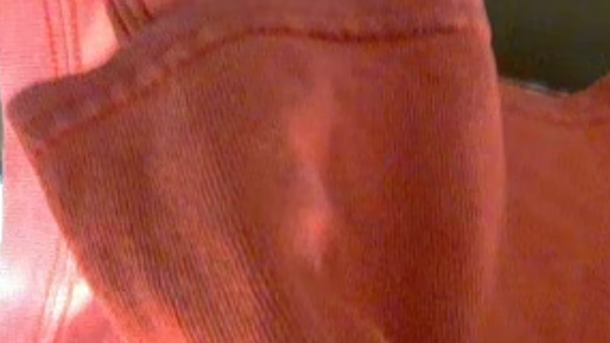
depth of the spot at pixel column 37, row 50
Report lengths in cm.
Somewhere near 19.8 centimetres.
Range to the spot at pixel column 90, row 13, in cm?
It's 19.2 centimetres away.
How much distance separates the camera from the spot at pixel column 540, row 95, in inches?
Estimated at 9.2 inches.
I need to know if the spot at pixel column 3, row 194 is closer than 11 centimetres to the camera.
no
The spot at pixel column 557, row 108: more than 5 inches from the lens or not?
yes
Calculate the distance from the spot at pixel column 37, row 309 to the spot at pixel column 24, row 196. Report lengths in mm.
Close to 39 millimetres.
